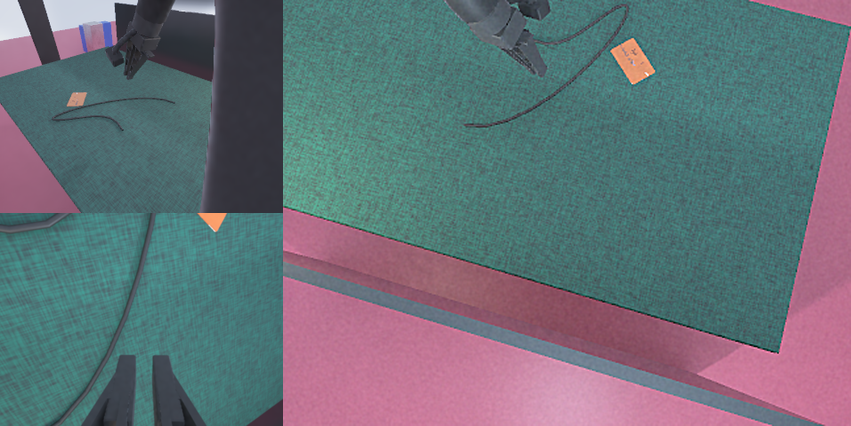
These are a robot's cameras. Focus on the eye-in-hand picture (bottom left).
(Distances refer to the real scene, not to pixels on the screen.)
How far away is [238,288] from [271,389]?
0.970ft

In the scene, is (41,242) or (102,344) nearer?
(41,242)

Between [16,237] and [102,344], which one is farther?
[102,344]

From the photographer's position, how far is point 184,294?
8.73 inches

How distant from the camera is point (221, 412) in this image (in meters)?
0.331

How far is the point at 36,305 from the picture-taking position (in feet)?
0.523

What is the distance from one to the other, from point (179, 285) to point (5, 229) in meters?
0.179

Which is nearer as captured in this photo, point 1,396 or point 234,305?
point 1,396

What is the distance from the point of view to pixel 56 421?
7.69 inches

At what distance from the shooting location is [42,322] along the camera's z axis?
0.165 meters

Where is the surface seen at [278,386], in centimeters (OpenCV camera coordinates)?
(33.3, 16.2, 39.9)

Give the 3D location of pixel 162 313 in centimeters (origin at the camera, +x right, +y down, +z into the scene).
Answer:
(2.8, -0.8, 21.6)

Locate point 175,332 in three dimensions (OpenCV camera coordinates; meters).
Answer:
(0.048, 0.018, 0.233)

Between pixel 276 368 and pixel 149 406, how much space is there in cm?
31.9

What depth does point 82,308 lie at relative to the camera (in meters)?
0.176

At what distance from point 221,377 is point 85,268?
290 mm

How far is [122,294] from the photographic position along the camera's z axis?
0.189 metres

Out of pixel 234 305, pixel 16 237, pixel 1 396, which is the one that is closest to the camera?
pixel 16 237

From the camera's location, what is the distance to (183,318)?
0.760ft

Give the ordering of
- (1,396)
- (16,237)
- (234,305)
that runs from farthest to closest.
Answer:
1. (234,305)
2. (1,396)
3. (16,237)

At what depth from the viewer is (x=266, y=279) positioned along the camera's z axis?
27.8cm

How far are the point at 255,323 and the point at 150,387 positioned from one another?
0.220 m

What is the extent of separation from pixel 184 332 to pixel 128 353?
87 millimetres
